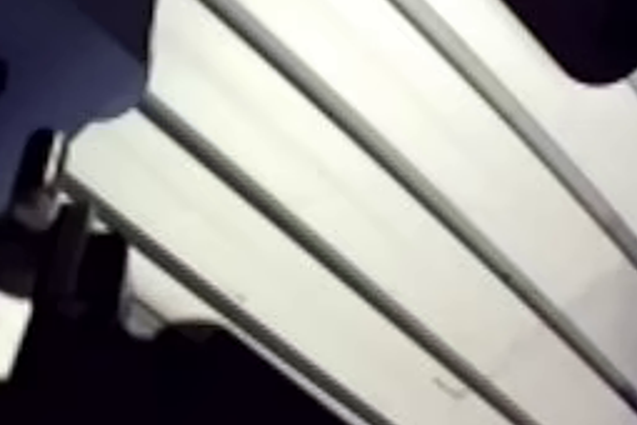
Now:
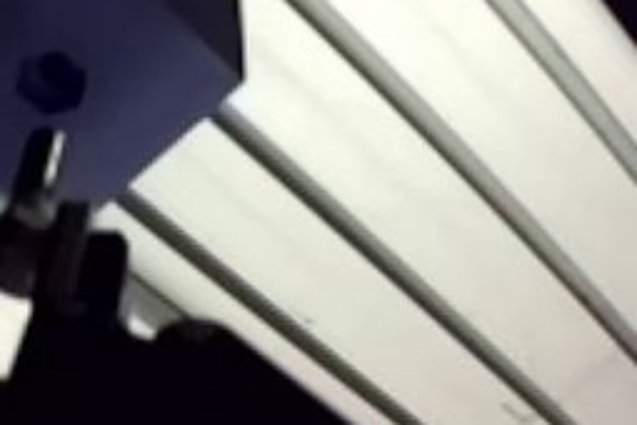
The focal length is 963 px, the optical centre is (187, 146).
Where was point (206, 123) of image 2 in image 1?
[132, 113]
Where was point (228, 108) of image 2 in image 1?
[151, 98]
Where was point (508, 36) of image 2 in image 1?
[408, 28]
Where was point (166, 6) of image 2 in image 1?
[73, 4]
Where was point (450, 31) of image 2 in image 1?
[353, 24]
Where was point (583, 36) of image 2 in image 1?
[480, 26]
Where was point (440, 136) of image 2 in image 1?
[353, 122]
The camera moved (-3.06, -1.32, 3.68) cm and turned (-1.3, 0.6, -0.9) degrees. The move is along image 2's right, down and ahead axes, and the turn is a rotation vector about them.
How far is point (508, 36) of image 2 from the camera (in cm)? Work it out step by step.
In image 1: (408, 28)
Lens distortion: too large to triangulate
Depth ~ 32.0 cm
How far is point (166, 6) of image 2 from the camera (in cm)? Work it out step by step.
In image 1: (73, 4)
Lens distortion: small
With the camera's turn undone = (73, 4) rotated by (1.3, -0.6, 0.9) degrees = (65, -20)
Disparity in x = 65 - 166 = -101 px
Pixels from centre = 65 - 187 = -122 px
Depth = (focal length * move right - pixels from centre * move ahead) / disparity = (963 * (-3.06) - (-122) * 3.68) / (-101) = (-2946.78 - (-448.96)) / (-101) = -2497.82 / (-101) = 24.7 cm
